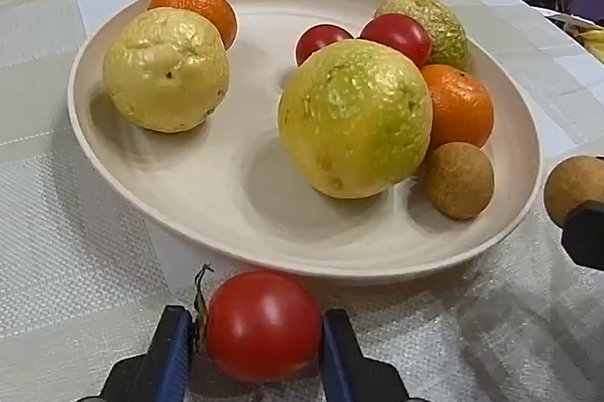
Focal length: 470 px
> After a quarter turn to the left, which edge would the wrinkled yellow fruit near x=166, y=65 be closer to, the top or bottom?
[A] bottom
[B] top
A
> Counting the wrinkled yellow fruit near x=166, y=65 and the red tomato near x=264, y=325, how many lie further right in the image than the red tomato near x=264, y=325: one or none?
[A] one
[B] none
B
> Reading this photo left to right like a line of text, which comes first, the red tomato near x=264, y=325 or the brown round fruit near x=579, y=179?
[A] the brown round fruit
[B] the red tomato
B
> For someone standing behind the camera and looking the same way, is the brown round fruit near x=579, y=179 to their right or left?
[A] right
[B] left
A
